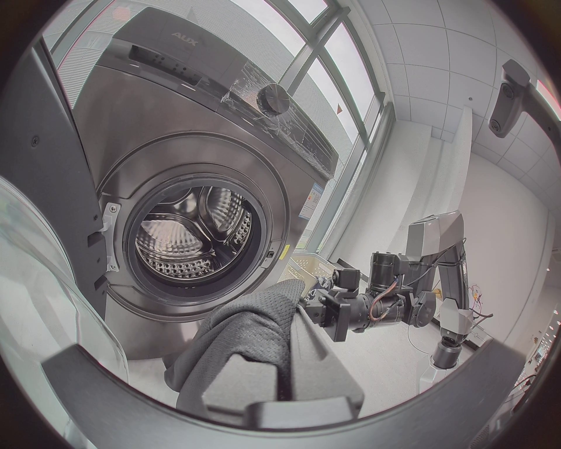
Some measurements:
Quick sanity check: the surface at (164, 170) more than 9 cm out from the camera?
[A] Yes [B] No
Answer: A
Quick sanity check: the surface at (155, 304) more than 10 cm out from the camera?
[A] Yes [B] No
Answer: A
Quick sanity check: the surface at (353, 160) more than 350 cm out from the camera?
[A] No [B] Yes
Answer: A
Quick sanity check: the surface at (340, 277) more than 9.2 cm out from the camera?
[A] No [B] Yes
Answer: B
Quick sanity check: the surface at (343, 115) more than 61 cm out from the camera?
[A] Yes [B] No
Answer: A
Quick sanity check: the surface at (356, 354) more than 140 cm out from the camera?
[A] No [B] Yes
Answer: A
